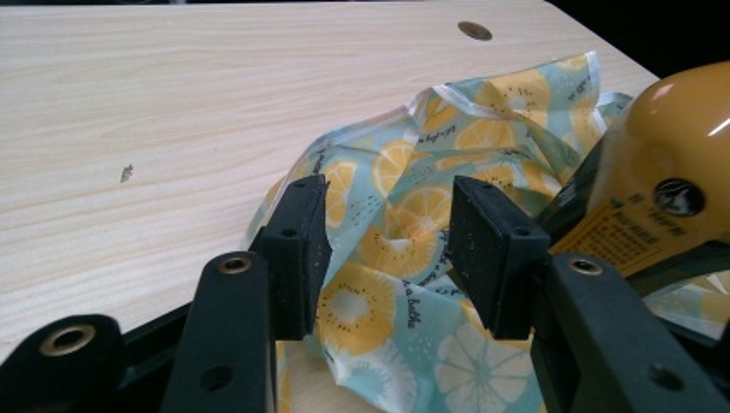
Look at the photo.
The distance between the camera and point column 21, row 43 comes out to 293 mm.
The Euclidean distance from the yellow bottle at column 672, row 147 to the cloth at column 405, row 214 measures 128 mm.
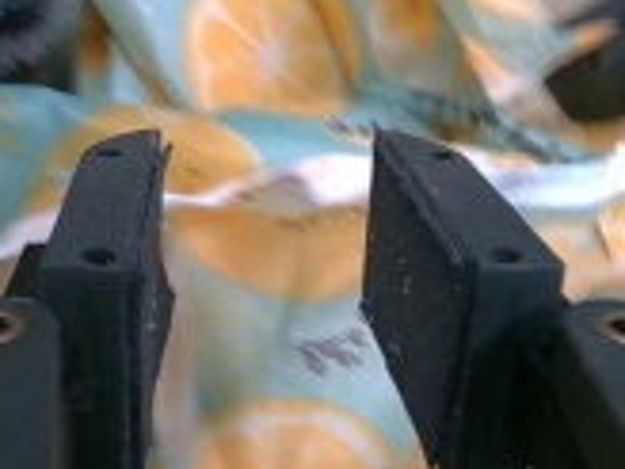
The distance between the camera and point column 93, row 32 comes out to 183 mm.
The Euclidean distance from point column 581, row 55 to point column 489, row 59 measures 23 mm.
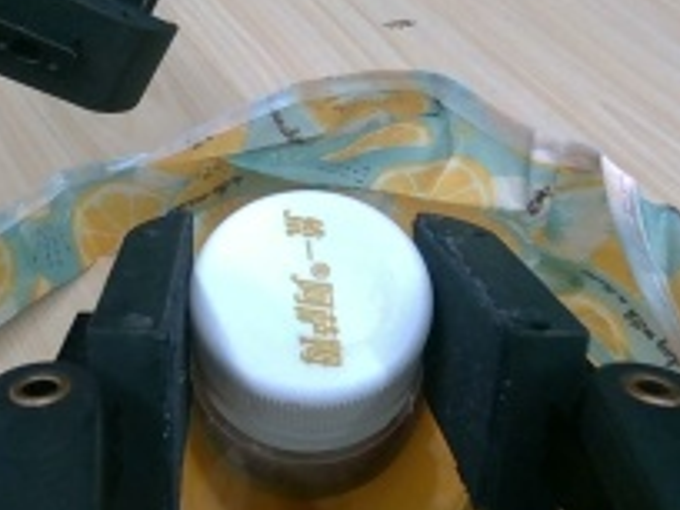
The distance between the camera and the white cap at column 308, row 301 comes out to 73 mm.
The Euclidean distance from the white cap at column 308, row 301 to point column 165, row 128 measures 258 mm.
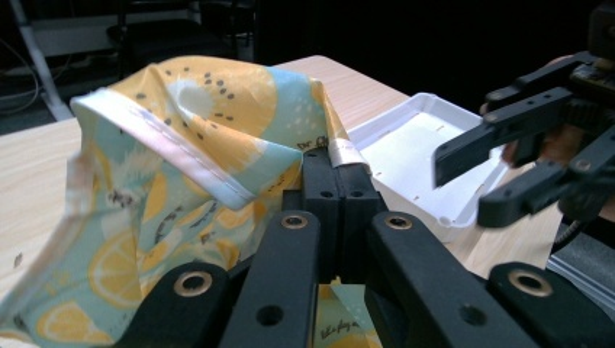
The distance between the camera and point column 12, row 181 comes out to 357 mm.
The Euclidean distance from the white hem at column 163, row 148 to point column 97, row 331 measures 71 mm.
